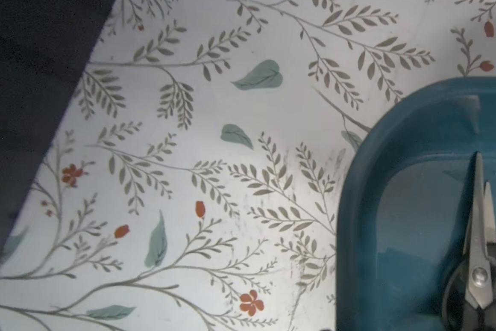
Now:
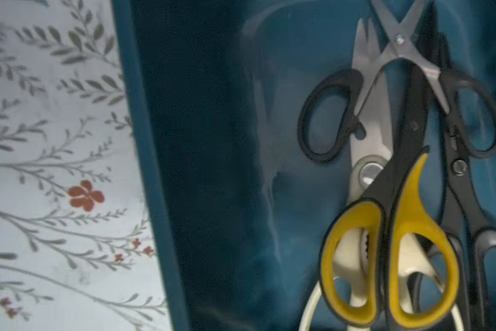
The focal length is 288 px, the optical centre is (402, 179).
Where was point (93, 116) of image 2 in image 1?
[267, 239]
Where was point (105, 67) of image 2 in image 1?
[282, 200]
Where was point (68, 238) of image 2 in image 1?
out of view
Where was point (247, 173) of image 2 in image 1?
[377, 312]
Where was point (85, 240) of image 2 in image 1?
out of view
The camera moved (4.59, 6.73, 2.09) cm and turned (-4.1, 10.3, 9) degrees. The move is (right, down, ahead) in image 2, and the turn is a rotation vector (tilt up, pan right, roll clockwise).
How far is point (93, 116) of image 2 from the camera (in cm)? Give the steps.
Same point in image 1: (267, 239)
Lens distortion: small
Corrected for the turn = (267, 239) rotated by (4.1, -10.3, -9) degrees = (211, 249)
Shift in y = 249 - 116 = 133 px
Pixels from centre = 249 - 179 = 70 px
Depth = (focal length * move down - pixels from centre * move ahead) / shift = (288 * 6.73 - 70 * 2.09) / 133 = (1938.24 - 146.3) / 133 = 1791.94 / 133 = 13.5 cm
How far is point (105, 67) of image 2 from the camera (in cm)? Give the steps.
Same point in image 1: (282, 200)
Lens distortion: small, but non-square pixels can throw off triangulation
Depth ≈ 14.5 cm
